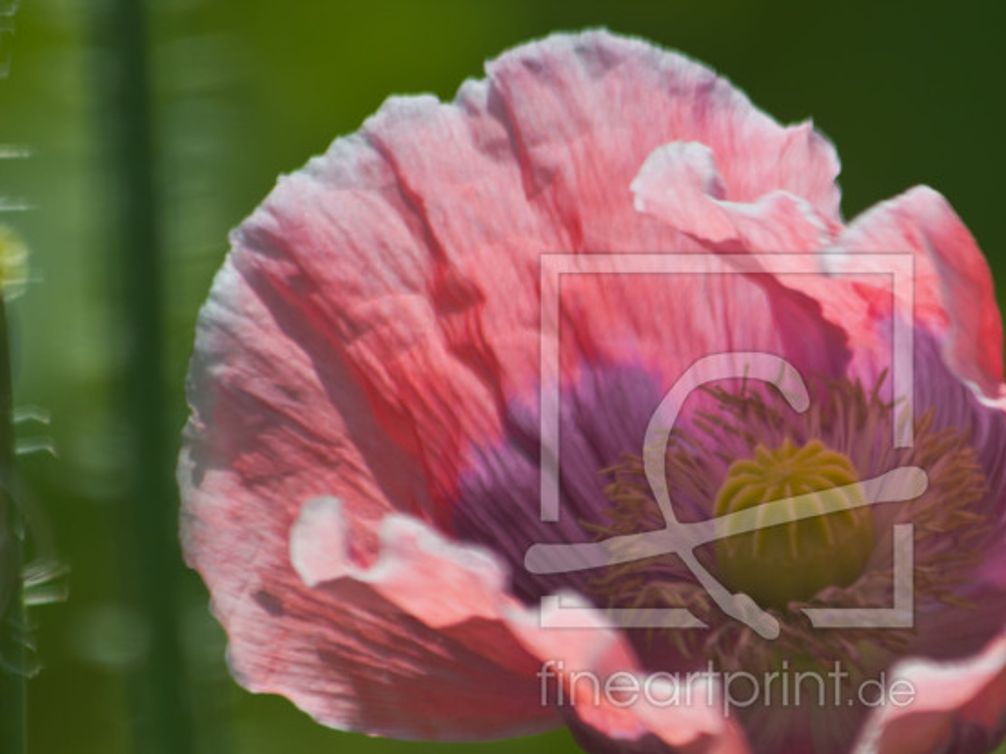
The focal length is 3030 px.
the yellow seed pod width - 0.6 inches
the yellow seed pod @ (792, 524)–the crinkled petal @ (447, 337) distance - 1.4 inches
the yellow seed pod depth - 10.5 inches
